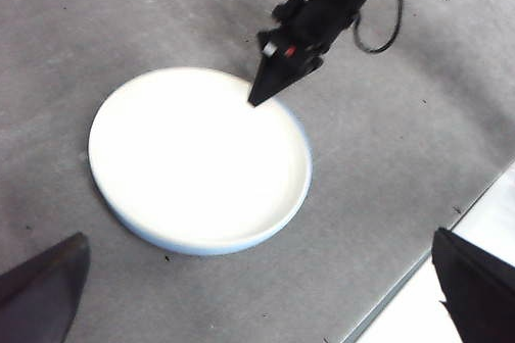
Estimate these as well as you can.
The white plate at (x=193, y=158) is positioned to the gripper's left.
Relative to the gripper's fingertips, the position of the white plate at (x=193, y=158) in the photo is higher.
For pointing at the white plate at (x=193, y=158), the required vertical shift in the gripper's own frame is down.
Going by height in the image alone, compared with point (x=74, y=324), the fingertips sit higher.
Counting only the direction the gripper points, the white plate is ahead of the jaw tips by 12.6 inches.
